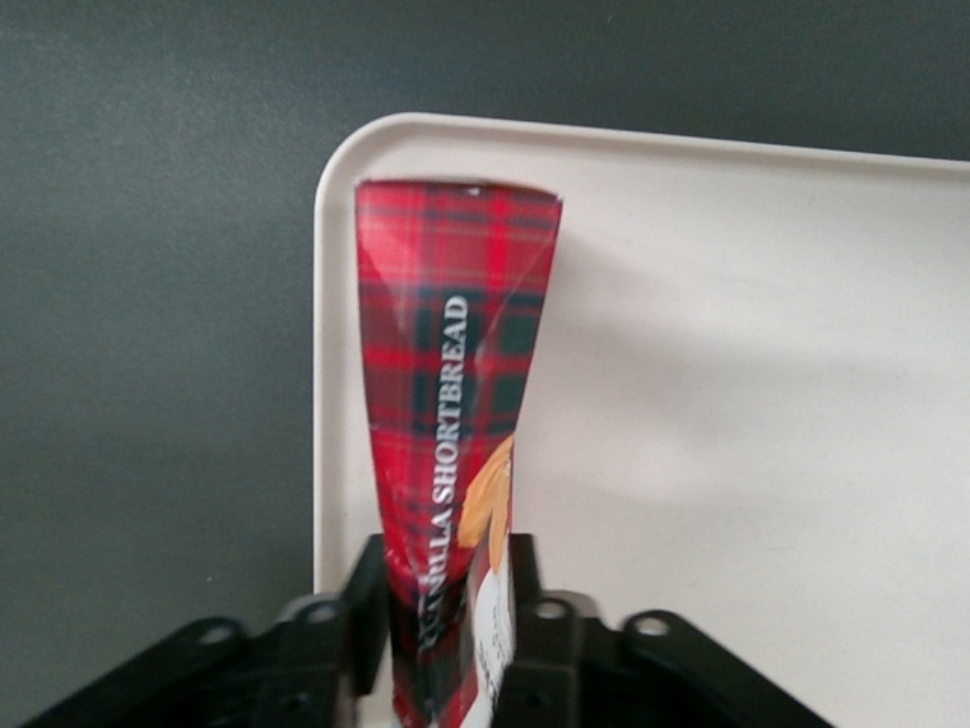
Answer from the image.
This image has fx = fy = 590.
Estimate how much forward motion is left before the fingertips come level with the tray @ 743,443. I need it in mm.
About 81 mm
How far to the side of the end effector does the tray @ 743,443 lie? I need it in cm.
Right: 11.8 cm
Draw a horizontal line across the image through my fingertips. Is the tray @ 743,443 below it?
No
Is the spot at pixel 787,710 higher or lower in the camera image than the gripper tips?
Lower
